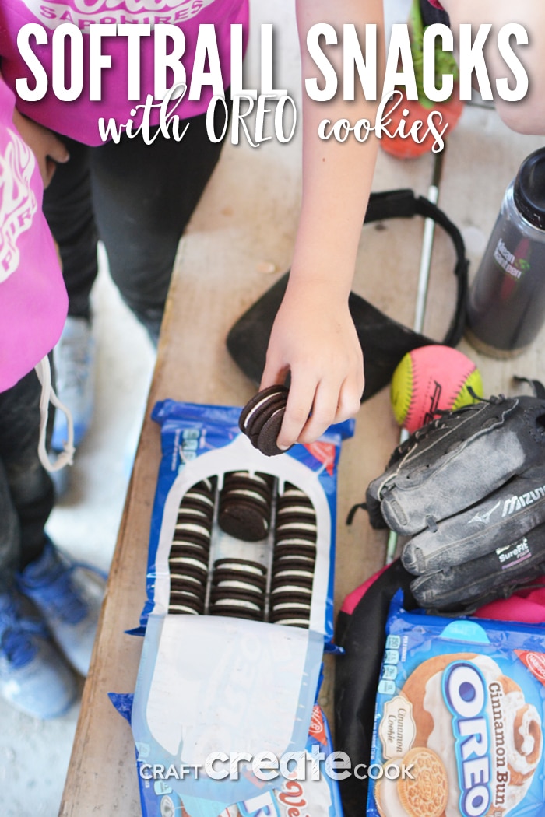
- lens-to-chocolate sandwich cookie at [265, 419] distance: 744 mm
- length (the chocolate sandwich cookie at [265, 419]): 44 mm
